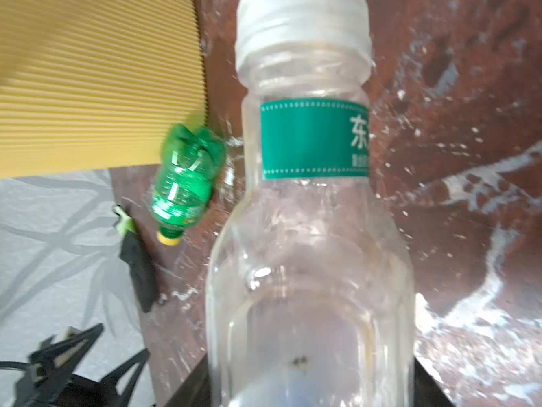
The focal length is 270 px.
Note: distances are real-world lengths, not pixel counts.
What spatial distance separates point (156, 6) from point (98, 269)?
26.29 inches

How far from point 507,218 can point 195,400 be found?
0.151 metres

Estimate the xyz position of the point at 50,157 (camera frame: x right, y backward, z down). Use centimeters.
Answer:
(-20.1, -28.2, -4.0)

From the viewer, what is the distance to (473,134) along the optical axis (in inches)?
5.16

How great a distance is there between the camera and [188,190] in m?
0.320

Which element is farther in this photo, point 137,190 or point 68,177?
point 68,177

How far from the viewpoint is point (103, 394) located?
0.419 m

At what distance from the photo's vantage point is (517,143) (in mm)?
117

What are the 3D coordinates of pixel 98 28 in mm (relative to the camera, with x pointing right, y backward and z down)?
(-151, -266, -146)

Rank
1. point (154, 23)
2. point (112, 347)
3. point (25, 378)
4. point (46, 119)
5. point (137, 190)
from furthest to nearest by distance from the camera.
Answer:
point (112, 347) → point (137, 190) → point (25, 378) → point (154, 23) → point (46, 119)

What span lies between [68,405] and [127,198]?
15.78 inches

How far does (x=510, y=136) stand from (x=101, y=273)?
874 millimetres

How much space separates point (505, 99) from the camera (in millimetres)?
119

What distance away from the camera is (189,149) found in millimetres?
294

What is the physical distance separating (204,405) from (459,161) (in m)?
0.152

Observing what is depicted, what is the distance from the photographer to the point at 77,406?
14.64 inches

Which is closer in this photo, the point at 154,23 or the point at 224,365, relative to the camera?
the point at 224,365

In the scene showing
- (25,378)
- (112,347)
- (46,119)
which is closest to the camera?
(46,119)

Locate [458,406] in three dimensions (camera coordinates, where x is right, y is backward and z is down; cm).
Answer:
(11.2, -15.1, 11.3)

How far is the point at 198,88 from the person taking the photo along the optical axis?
332 mm

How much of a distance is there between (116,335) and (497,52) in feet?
2.916

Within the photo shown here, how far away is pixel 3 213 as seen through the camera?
70.8 cm

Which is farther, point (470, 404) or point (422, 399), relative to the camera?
point (470, 404)
